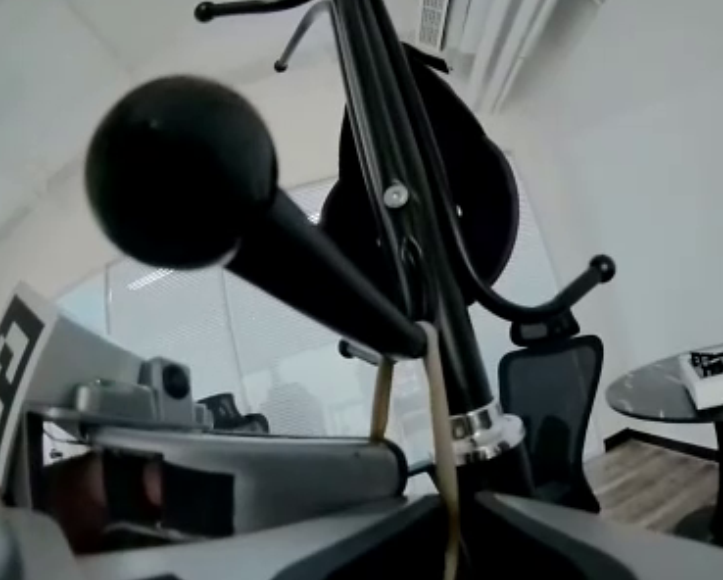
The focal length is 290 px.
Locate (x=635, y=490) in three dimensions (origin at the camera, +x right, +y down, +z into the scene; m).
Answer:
(1.401, 1.045, 0.878)

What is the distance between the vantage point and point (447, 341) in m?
0.135

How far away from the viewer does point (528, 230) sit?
183.9 centimetres

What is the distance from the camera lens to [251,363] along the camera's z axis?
1.856 m

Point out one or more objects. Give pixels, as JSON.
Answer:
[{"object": "hook", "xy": [240, 212]}]

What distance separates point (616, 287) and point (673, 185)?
0.706 m

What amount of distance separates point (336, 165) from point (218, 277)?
1064 millimetres

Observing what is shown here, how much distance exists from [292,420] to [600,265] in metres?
1.867

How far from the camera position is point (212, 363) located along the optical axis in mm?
1905

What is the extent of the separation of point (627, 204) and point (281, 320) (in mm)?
2162

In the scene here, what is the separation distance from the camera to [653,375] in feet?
2.268

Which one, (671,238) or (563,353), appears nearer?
(563,353)

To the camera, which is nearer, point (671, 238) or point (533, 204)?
point (671, 238)

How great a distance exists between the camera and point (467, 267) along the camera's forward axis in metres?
0.150

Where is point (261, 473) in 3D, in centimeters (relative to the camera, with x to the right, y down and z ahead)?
(-3.1, 5.0, 7.6)

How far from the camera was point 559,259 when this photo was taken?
1786 mm

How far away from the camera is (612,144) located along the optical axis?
4.144ft

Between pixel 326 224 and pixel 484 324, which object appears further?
pixel 484 324
